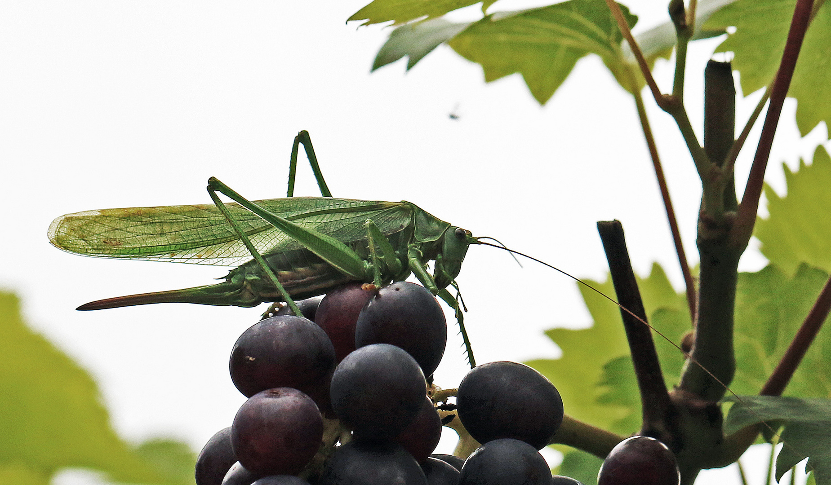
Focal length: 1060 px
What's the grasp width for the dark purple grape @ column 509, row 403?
Roughly 0.4 inches.
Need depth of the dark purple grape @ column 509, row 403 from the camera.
Roughly 6.1 inches.
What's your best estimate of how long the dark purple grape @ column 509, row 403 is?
Roughly 0.6 inches.
